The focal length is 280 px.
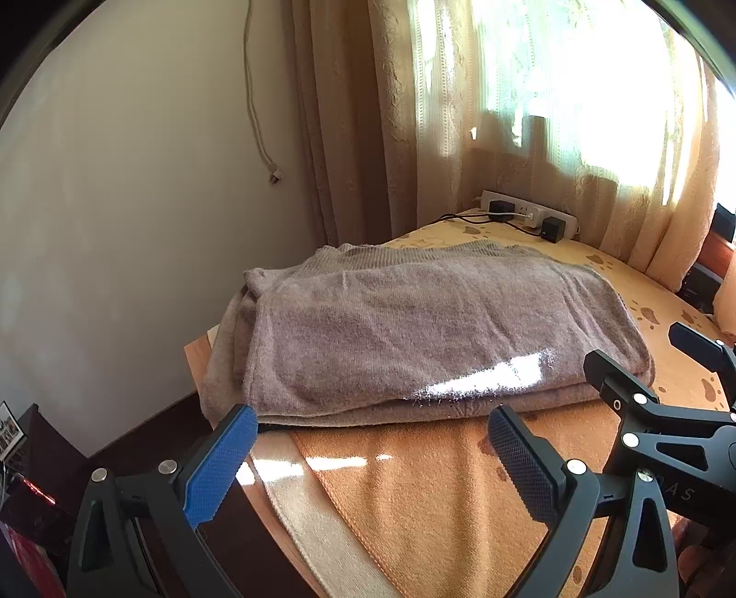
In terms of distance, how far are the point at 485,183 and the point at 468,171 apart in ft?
0.177

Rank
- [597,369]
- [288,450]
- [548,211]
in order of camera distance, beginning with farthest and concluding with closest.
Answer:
[548,211] > [288,450] > [597,369]

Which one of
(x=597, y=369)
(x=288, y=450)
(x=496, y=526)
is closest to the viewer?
(x=597, y=369)

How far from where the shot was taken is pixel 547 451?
71mm

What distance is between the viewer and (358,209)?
88.2cm

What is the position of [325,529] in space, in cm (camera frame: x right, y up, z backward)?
(-3.2, -14.4, -15.8)

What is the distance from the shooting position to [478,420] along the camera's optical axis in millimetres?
216

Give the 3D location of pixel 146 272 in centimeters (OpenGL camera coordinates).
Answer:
(-74.4, 17.0, -70.2)

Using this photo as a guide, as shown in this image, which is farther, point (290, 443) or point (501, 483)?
point (290, 443)

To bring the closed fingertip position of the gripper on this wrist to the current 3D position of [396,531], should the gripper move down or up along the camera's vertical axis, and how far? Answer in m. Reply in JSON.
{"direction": "down", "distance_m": 0.105}

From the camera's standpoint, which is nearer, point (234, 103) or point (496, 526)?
point (496, 526)

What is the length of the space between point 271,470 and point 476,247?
15.05 inches

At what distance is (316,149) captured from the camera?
0.803 m

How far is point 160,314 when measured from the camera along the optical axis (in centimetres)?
79.4

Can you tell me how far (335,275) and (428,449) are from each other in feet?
0.617

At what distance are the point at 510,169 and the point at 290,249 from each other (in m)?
0.810

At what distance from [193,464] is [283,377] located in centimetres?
14.5

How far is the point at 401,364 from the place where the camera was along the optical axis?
207 mm

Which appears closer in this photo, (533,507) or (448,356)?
(533,507)

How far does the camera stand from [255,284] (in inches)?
10.93

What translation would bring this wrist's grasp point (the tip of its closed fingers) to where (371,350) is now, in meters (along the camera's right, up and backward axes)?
(0.000, 0.014, -0.087)

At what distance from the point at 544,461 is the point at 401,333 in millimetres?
166

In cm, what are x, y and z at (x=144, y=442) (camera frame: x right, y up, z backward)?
(-103.5, -53.6, -89.0)

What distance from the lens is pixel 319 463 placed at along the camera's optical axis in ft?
0.654

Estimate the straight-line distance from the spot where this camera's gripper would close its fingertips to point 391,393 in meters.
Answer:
0.065

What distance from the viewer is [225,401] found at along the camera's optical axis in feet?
0.707

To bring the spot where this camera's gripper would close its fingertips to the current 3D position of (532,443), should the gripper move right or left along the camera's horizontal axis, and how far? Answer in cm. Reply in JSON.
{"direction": "right", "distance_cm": 5.3}
